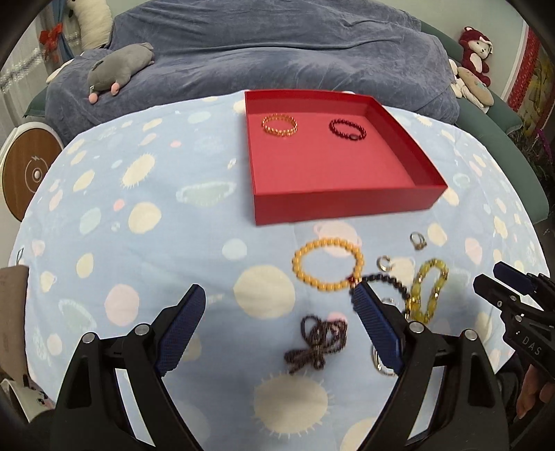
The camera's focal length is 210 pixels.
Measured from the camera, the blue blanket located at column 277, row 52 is 29.5 inches away.
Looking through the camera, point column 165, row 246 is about 8.0 inches away.
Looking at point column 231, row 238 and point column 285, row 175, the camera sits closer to point column 231, row 238.
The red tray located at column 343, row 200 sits 7.9 inches from the camera.
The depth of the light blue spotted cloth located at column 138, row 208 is 8.9 inches.
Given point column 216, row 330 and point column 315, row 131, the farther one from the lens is point column 315, row 131.
